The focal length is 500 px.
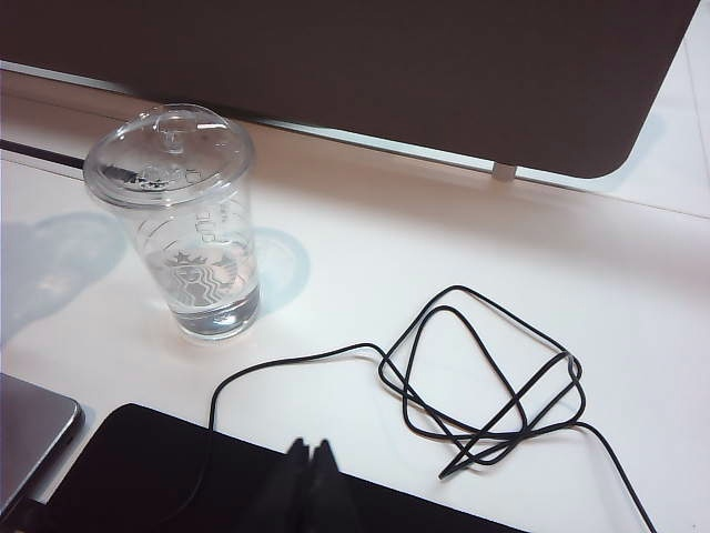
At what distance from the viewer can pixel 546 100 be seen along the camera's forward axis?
42.6 cm

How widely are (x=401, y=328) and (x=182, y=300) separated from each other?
0.160m

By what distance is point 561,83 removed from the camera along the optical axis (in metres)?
0.410

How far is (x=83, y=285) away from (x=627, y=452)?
0.420 m

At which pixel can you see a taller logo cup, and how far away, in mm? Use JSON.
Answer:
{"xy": [189, 222], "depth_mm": 287}

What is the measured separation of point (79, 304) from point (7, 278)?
0.076 metres

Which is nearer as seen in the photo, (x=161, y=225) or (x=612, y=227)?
(x=161, y=225)

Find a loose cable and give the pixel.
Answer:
(496,371)

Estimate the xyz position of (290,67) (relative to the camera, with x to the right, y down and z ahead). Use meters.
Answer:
(-0.069, -0.191, 0.489)

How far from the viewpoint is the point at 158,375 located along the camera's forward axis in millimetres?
359

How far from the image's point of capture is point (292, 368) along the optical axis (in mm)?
364

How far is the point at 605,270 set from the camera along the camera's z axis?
0.432 meters

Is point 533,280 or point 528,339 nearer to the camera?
point 528,339

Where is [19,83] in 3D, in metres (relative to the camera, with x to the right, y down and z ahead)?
(-0.437, -0.231, 0.645)

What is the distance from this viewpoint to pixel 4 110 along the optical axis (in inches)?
23.76

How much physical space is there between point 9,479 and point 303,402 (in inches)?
6.87

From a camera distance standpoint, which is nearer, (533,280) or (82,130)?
(533,280)

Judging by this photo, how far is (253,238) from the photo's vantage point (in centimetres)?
35.0

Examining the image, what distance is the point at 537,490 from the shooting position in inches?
12.08
